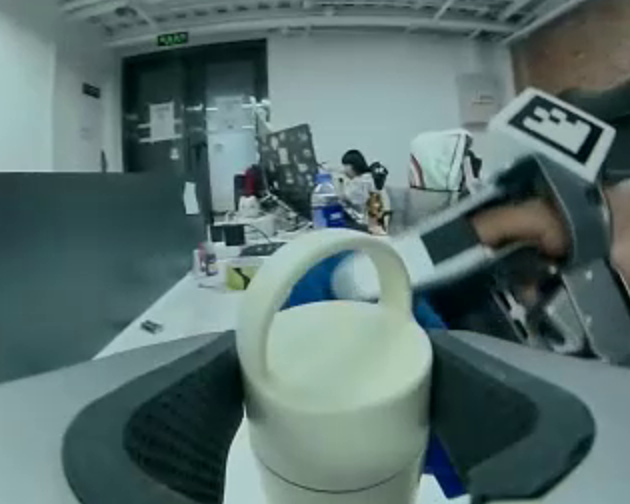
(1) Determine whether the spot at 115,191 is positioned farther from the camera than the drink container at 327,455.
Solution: yes
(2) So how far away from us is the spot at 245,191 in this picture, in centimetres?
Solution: 119.6
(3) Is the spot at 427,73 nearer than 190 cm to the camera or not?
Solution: no
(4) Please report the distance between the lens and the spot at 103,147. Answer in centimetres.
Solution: 291.9
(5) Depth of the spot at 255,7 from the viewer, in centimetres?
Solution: 251.7
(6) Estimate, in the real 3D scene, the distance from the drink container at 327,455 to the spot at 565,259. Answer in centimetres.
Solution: 13.9
